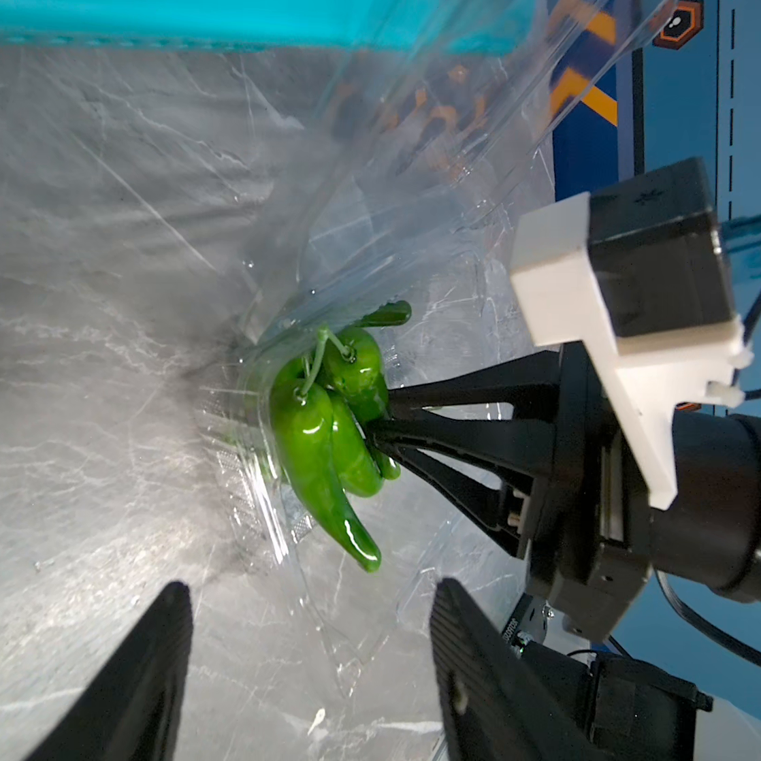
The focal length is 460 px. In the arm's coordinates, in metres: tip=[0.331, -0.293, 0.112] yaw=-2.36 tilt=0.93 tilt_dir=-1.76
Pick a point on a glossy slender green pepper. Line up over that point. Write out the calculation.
Glossy slender green pepper: pixel (354, 464)
Where the gripper would land: (113, 502)
Offset right in the picture: about 0.098 m
Offset up in the picture: about 0.000 m
Picture right, in the arm's axes = (cos(yaw), sin(yaw)) = (cos(-2.36), sin(-2.36)) = (-0.710, -0.704)
Picture up, in the arm's axes = (-sin(yaw), cos(yaw)) = (0.704, -0.710)
Move = offset right * picture right + offset up * picture up = 0.098 * (-0.710, -0.704) + 0.000 * (0.704, -0.710) = (-0.070, -0.069) m
New position = tip + move = (0.331, -0.293) + (-0.070, -0.069) = (0.261, -0.362) m
Length of the move = sqrt((-0.070)^2 + (-0.069)^2) = 0.098 m
Lined up before moving (within 0.02 m)? 0.098 >= 0.02, so no
